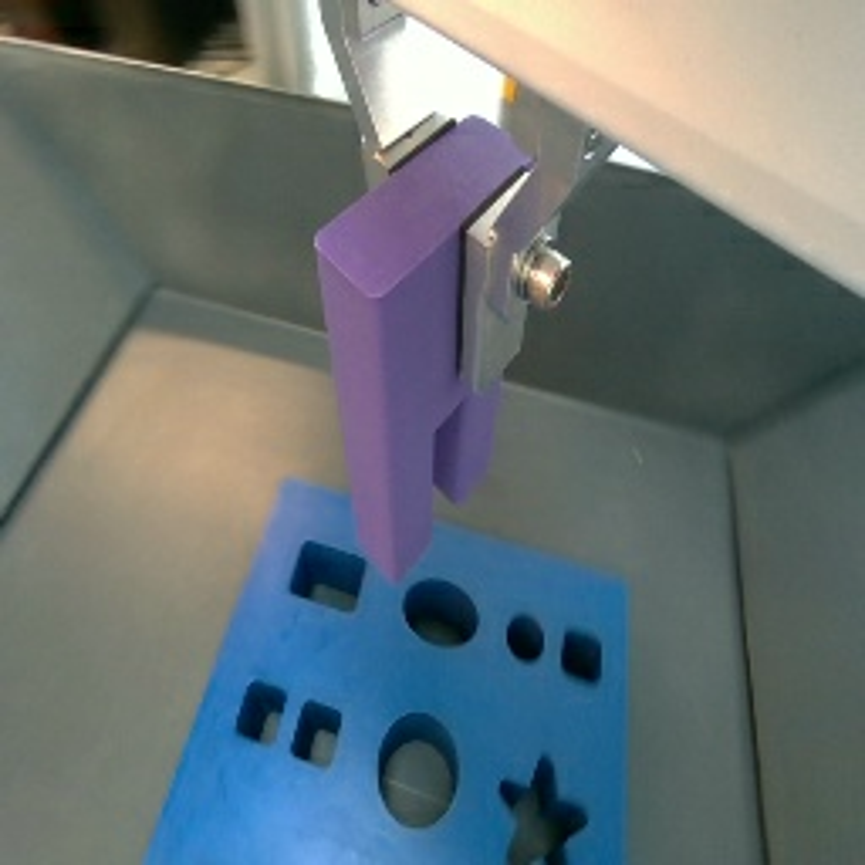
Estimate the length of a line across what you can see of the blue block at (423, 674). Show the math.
Actual size ≈ 23.1 cm
Endpoints: (214, 674), (623, 674)
Size in pixels = 623 - 214 = 409 px
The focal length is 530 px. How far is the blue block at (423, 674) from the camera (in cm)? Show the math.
Distance = focal length × actual size / size in pixels = 530 × 23.1 / 409 = 29.9 cm
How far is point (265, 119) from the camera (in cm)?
40.1
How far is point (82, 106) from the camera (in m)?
0.43
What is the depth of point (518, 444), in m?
0.43
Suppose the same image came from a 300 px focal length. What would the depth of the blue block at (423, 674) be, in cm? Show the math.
Distance = focal length × actual size / size in pixels = 300 × 23.1 / 409 = 16.9 cm
